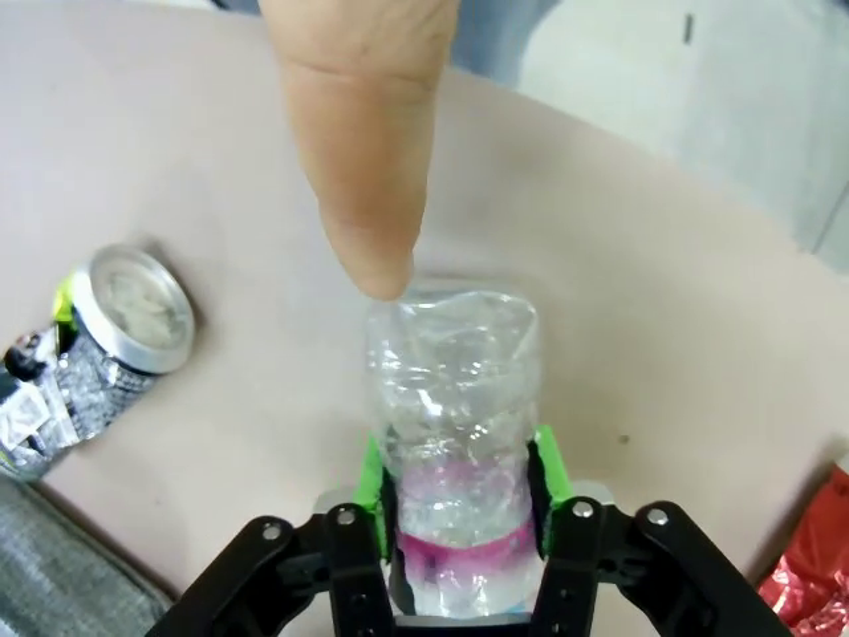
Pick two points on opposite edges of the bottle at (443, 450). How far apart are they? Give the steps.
Physical span: about 3.9 cm
Endpoints: (381, 450), (526, 450)
Apparent span = 526 - 381 = 145 px
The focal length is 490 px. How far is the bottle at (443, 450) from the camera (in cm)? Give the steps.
Distance = focal length * physical span / apparent span = 490 * 3.9 / 145 = 13.2 cm
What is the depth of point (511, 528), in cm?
12.1
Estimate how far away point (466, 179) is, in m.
0.15
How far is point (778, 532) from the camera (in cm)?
16.0
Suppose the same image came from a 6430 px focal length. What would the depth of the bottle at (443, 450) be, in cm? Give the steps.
Distance = focal length * physical span / apparent span = 6430 * 3.9 / 145 = 172.9 cm
